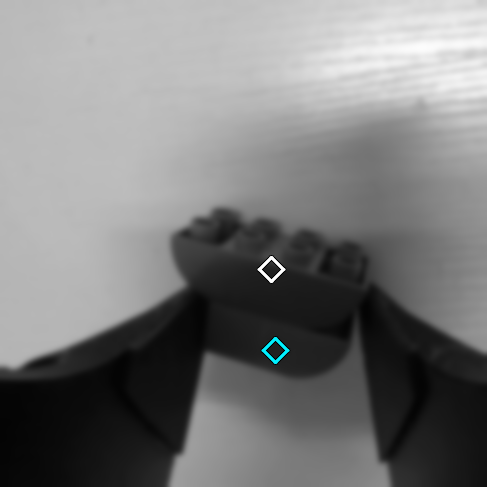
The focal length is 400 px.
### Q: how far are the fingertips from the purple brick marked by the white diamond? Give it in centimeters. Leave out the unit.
3.0

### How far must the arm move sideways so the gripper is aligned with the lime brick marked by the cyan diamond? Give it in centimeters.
left 0.2

